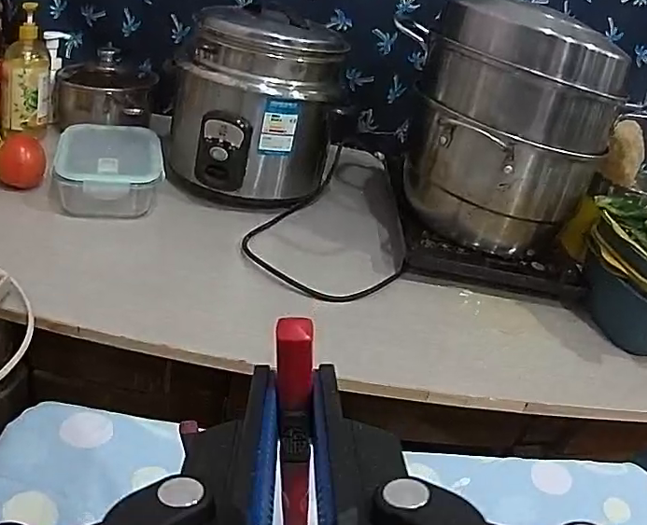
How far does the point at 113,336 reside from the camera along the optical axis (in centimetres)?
53.6

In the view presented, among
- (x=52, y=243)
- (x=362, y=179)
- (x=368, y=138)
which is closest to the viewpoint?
(x=52, y=243)

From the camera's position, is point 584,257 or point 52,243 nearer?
point 52,243

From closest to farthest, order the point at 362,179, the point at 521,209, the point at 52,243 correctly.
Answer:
the point at 52,243
the point at 521,209
the point at 362,179

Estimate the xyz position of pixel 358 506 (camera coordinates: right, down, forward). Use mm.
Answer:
(6, 38, 83)

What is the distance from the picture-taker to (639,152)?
81.0 cm

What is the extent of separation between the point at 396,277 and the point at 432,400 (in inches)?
8.30

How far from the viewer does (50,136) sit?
2.804 feet

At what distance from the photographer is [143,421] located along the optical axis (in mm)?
506

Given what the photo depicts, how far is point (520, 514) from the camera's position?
0.48 metres

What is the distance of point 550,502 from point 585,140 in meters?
0.44

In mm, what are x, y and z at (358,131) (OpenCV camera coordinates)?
(70, -252, 1093)

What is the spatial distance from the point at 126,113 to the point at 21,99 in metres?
0.18

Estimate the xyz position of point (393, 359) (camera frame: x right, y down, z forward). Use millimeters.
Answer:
(75, 103, 604)

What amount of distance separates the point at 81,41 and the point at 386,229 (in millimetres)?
699

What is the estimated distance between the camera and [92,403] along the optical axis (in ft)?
2.33

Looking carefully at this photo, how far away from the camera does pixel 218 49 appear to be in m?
0.71

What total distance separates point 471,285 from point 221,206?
370mm

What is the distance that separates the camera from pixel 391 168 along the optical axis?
102.4cm

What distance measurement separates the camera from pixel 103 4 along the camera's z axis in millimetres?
945

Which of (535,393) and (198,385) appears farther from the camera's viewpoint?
(198,385)

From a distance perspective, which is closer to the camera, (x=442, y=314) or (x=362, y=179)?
(x=442, y=314)

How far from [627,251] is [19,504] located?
72.5cm
